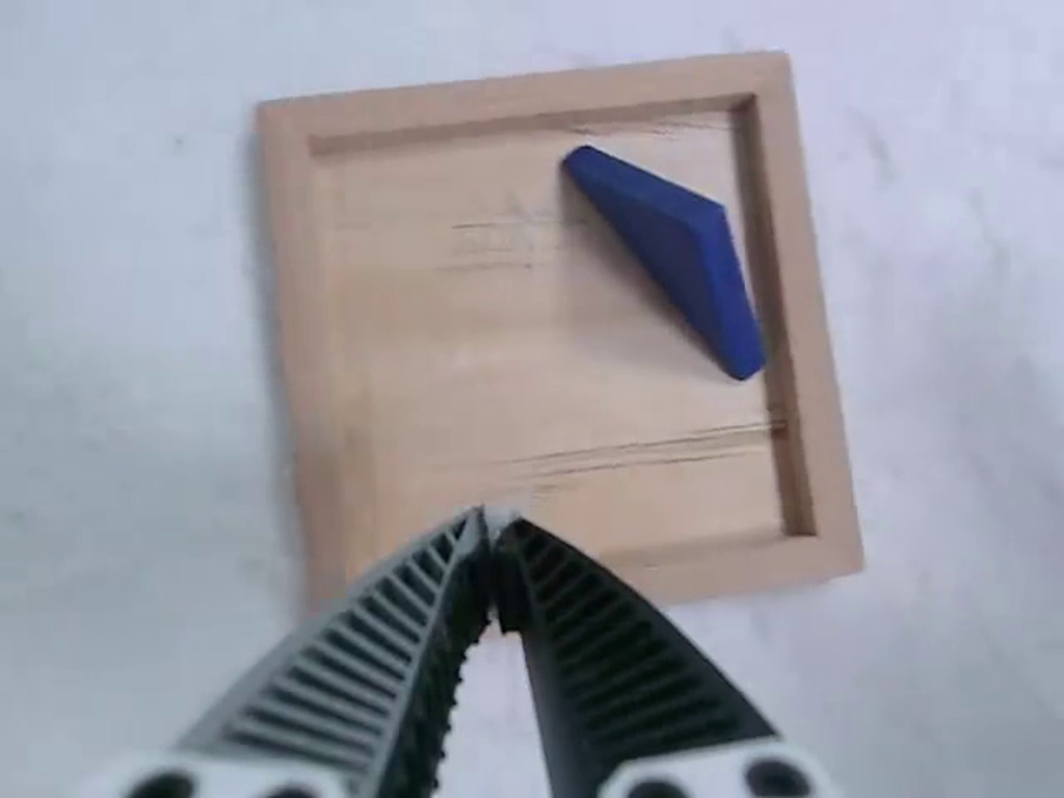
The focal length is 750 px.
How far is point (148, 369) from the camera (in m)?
0.16
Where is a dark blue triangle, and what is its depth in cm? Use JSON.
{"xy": [674, 228], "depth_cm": 15.8}
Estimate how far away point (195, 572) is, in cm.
16.0
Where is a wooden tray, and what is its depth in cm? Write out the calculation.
Position in the image: (482, 349)
Edge pixels: (285, 369), (823, 315)
Size in the image = √((823 - 285)² + (369 - 315)²) = 541 px
Real size ≈ 12.2 cm
Distance = focal length · real size / size in the image = 750 · 12.2 / 541 = 16.9 cm
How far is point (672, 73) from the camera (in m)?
0.18
